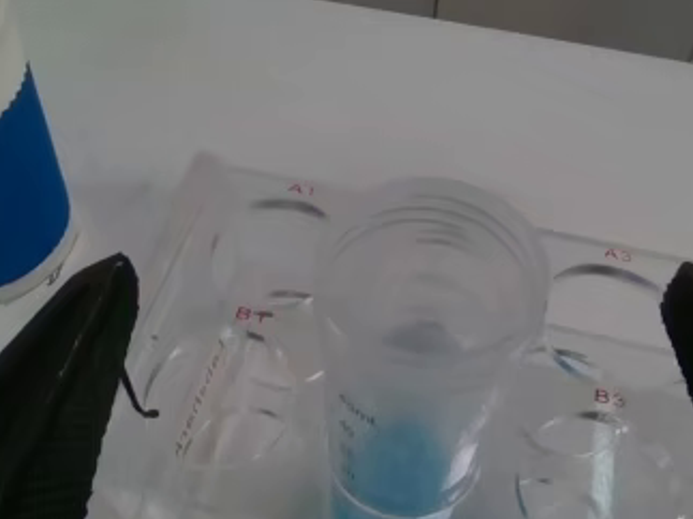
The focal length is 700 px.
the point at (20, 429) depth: 78 millimeters
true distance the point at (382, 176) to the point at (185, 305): 88 millimeters
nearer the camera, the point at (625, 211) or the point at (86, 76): The point at (625, 211)
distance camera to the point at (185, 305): 226 millimeters
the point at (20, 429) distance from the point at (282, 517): 118 millimeters
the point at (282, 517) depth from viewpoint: 184 millimeters
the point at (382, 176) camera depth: 261 millimeters
